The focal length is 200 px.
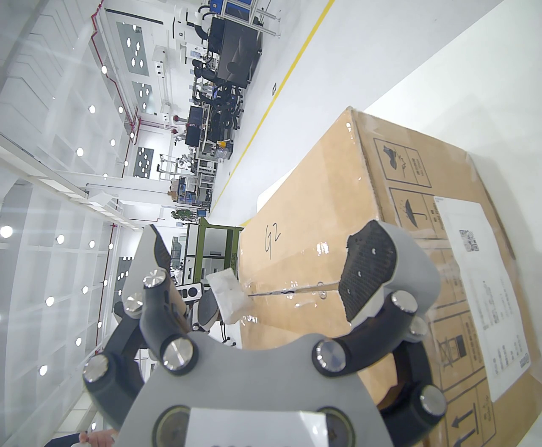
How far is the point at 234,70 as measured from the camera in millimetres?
3071

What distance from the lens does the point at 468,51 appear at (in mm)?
180

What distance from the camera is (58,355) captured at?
4.070m

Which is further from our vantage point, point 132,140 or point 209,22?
point 132,140

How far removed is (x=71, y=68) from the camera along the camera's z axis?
3615mm

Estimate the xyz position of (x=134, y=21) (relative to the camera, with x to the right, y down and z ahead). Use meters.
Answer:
(-3.046, -4.552, 4.234)

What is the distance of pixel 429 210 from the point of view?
5.10 inches

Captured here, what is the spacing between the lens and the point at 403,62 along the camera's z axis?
0.890 m

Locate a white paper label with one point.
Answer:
(479,295)

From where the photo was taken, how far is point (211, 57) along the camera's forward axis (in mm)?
3102

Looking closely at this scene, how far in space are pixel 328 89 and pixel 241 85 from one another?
2387 millimetres

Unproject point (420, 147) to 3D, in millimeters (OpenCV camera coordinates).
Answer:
(123, -55, 152)

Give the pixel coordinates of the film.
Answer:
[228, 293]

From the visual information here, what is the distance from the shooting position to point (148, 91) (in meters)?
5.374

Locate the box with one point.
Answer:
(322,183)

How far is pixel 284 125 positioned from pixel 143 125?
536.0cm

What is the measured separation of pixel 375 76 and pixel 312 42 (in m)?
1.056

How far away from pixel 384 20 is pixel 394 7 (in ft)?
0.233

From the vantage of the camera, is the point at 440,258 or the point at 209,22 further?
the point at 209,22
